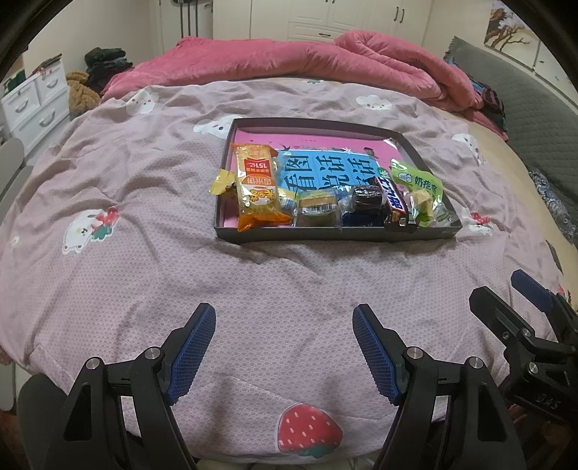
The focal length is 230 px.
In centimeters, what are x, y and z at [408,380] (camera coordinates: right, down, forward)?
(4.2, 5.0, 5.9)

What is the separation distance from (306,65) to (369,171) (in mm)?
552

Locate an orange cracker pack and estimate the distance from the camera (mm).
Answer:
(256,185), 202 mm

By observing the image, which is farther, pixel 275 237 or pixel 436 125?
pixel 436 125

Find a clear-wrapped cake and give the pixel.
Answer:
(317, 208)

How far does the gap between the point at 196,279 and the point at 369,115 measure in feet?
1.472

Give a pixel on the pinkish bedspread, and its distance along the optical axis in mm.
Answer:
(143, 252), 198 mm

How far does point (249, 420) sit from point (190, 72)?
0.765 meters

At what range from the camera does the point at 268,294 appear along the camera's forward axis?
0.198 metres

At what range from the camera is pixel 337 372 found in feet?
0.525

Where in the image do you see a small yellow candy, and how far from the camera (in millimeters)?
(220, 181), 228 millimeters

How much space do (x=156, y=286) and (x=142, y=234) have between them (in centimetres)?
6.7

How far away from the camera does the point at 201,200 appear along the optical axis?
254mm

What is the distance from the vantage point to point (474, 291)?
0.106 metres

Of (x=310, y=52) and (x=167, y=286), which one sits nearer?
(x=167, y=286)

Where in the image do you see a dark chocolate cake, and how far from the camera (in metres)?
[366,202], 0.212 metres

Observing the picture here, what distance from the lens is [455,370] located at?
59 millimetres

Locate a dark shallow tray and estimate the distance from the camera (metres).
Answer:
[328,235], 0.221 metres

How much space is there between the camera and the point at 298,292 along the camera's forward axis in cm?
20.1

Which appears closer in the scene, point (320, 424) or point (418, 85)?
point (320, 424)

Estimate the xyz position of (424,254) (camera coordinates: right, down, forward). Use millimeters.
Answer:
(165, 22, 242)

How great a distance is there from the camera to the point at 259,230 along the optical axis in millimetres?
204

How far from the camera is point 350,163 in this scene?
0.326m
